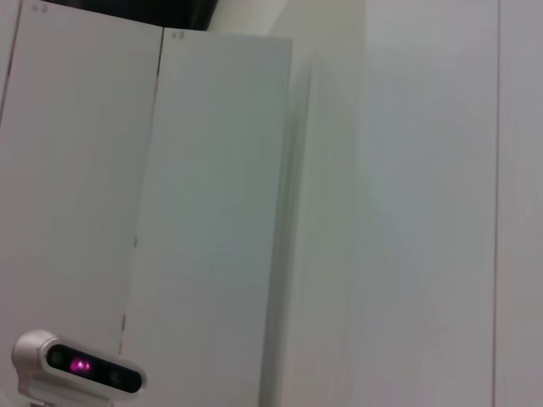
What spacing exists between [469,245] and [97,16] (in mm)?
1179

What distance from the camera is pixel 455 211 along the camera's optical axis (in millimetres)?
678

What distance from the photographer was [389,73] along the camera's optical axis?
0.88 meters

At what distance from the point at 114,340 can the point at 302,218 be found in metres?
0.57

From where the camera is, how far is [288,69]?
4.505 feet

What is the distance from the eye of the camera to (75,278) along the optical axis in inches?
51.64

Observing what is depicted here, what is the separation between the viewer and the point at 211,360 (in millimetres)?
1285

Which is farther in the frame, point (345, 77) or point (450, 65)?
point (345, 77)

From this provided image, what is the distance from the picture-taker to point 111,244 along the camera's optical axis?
132.9 cm

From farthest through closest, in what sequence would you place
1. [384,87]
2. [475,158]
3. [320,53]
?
[320,53] > [384,87] > [475,158]

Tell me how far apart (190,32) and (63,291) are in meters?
0.75

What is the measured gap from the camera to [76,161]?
4.397 feet

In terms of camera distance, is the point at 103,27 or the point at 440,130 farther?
the point at 103,27

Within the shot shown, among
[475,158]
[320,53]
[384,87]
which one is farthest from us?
[320,53]

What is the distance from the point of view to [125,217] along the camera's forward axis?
1.34m

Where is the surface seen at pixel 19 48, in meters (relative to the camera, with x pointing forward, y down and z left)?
(1.349, -0.407, 0.669)

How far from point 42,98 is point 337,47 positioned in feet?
2.54

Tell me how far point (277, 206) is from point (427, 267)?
677 mm

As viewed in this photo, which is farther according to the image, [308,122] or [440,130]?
[308,122]

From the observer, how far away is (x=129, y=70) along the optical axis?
1380 mm

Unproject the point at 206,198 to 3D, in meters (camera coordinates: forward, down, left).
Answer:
(1.337, -0.016, 0.185)

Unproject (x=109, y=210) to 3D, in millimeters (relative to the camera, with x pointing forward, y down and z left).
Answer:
(1337, 14, 434)

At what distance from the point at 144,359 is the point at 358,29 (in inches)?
36.36
